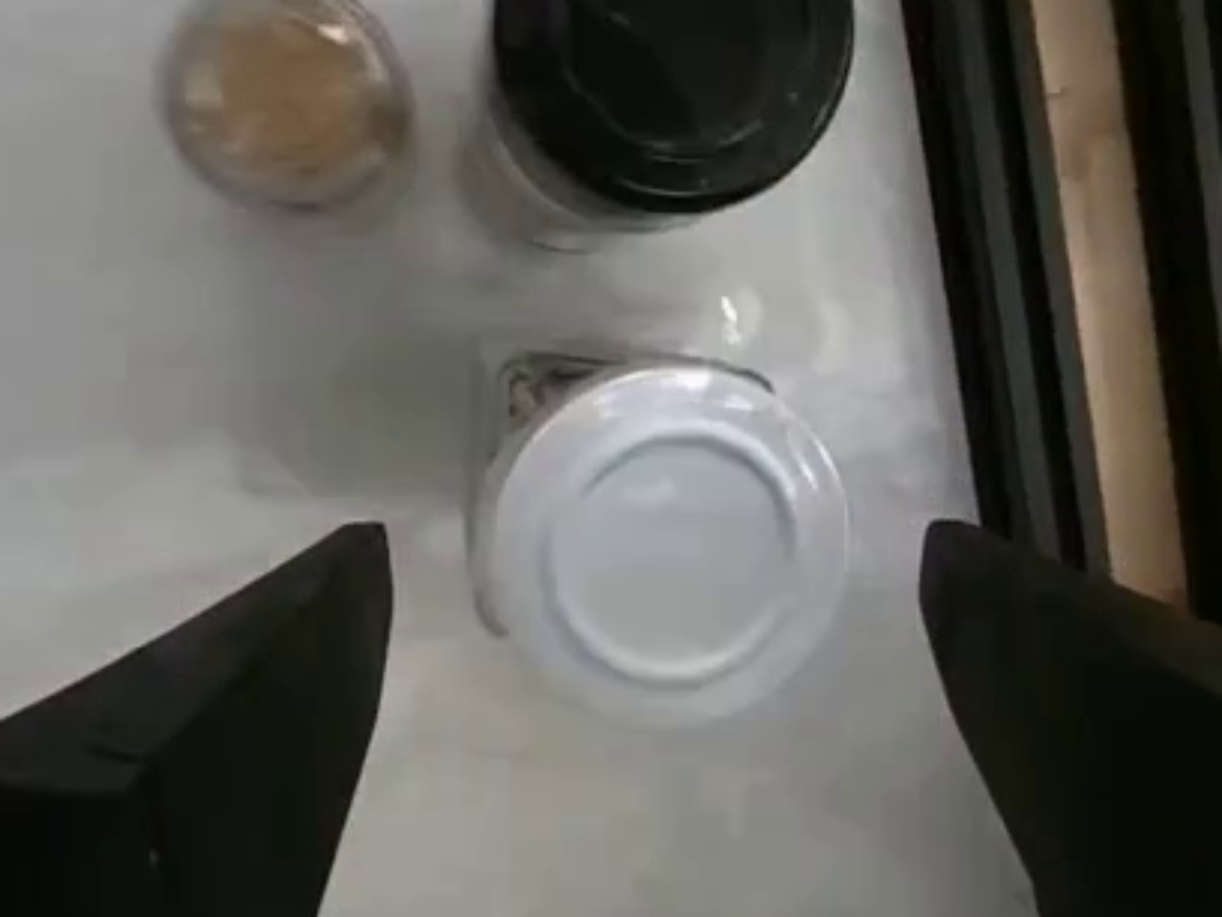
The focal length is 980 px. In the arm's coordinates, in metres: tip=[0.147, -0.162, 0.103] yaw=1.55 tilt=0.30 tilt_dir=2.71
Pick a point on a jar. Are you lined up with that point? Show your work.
Jar: at (669, 540)
Spot straight below the gripper: (650, 545)
Error right in the picture ≈ 0.002 m
Error up in the picture ≈ 0.000 m
Picture right, in the arm's axes = (cos(yaw), sin(yaw)) = (cos(1.55), sin(1.55)) = (0.021, 1.000)
Picture up, in the arm's axes = (-sin(yaw), cos(yaw)) = (-1.000, 0.021)
Move = error right × picture right + error up × picture up = 0.002 × (0.021, 1.000) + 0.000 × (-1.000, 0.021) = (0.000, 0.002) m
Target = tip + move = (0.147, -0.162) + (0.000, 0.002) = (0.147, -0.160) m
Length of the move = √(0.000² + 0.002²) = 0.002 m
Lined up (within 0.02 m)? 0.002 < 0.02, so yes
